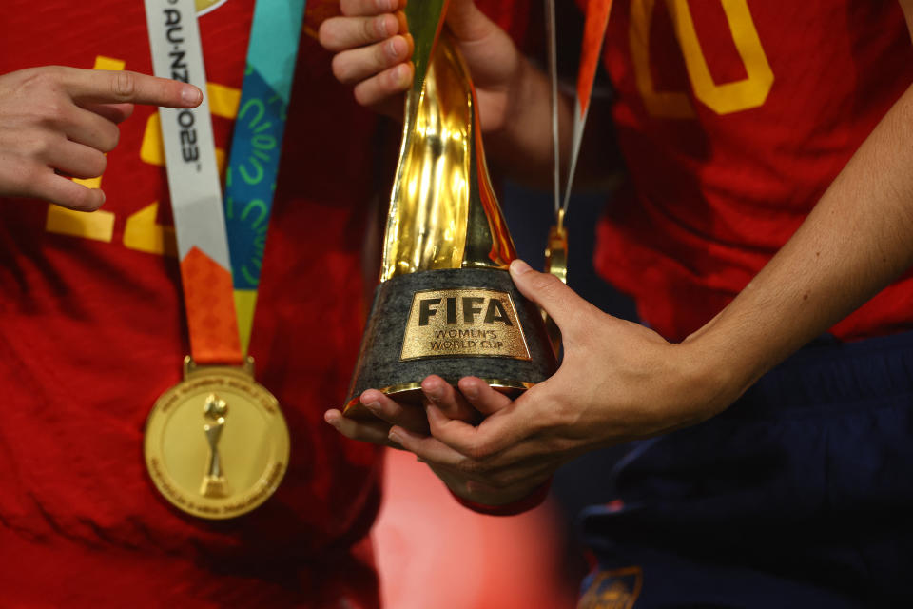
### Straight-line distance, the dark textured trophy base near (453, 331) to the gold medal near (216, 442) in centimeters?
approximately 22.6cm

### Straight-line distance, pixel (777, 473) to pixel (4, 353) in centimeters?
approximately 49.6cm

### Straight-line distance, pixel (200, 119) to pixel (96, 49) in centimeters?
approximately 7.8cm

